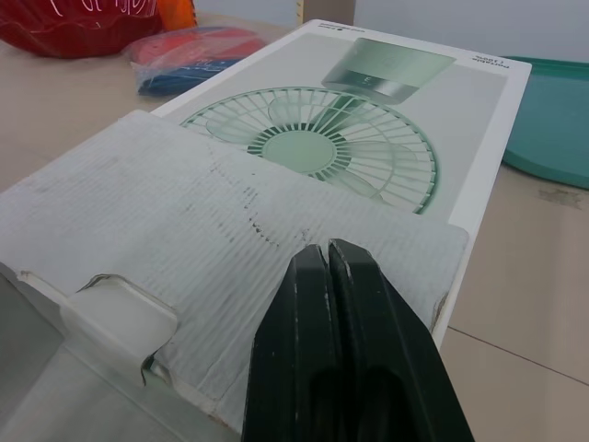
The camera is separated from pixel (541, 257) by 23.3 cm.
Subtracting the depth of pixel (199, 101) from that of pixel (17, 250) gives -6.6 cm.
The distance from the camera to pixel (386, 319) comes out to 6.6 cm.
